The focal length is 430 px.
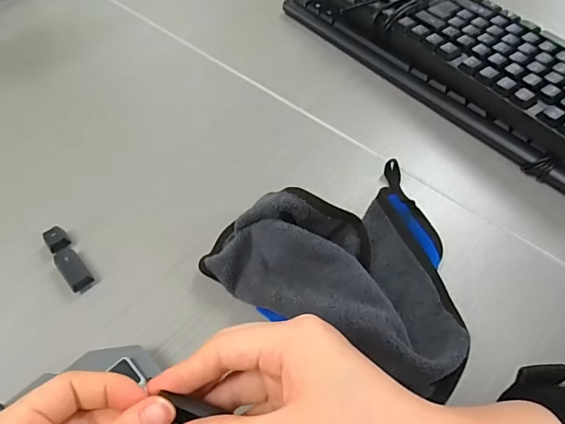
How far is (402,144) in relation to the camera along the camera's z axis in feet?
1.376

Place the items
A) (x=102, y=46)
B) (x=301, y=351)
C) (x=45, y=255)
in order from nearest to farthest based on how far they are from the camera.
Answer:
(x=301, y=351)
(x=45, y=255)
(x=102, y=46)

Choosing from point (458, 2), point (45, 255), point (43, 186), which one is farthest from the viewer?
point (458, 2)

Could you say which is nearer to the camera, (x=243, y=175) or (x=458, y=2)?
(x=243, y=175)

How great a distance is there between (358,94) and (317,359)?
34.5cm

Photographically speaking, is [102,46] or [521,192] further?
[102,46]

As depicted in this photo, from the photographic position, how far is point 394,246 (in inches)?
13.16

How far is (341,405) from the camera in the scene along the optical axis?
0.518 ft

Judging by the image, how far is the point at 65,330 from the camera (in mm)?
306

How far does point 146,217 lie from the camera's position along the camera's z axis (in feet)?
1.228

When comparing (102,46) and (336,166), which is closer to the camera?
(336,166)

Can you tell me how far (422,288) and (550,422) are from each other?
0.145 m

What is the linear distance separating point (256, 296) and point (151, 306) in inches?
3.27

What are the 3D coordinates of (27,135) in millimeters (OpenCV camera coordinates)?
(-252, -75, 428)

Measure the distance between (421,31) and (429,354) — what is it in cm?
30.7

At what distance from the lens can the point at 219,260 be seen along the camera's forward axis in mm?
313

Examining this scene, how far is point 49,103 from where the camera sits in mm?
462

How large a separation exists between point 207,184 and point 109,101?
168 mm

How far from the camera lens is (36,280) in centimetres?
33.3

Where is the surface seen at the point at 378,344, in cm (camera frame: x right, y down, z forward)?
(5.8, 8.1, 26.3)

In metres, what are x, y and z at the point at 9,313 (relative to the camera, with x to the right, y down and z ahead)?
(-0.200, 0.074, 0.318)

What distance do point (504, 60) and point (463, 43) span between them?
4.1 cm

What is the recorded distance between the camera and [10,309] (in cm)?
32.0
